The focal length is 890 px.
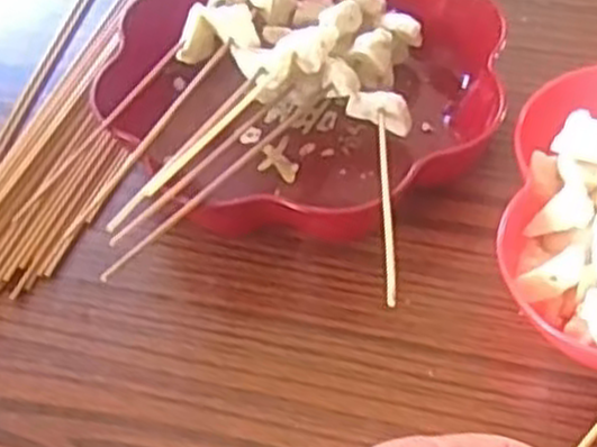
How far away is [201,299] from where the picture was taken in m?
0.427

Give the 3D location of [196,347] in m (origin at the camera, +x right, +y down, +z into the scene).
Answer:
(-0.047, 0.058, 0.410)

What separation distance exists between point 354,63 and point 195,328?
16.6cm

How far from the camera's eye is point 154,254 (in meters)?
0.445

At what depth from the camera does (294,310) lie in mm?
419

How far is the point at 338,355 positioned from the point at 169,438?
0.274ft

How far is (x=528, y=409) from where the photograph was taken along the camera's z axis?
37.4cm

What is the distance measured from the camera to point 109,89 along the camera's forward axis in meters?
0.465

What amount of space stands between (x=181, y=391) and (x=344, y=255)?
104mm

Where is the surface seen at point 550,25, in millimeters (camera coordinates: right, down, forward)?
(150, -118, 531)

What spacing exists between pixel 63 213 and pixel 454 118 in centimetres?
21.0

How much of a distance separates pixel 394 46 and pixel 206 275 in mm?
170

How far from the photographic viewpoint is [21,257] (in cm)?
44.6

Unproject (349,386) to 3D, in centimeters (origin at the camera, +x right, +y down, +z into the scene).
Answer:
(2.3, 7.3, 39.1)

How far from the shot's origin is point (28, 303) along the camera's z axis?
17.07 inches

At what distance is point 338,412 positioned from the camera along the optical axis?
15.08 inches

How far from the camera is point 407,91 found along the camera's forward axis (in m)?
0.516

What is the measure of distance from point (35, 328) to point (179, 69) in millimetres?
155
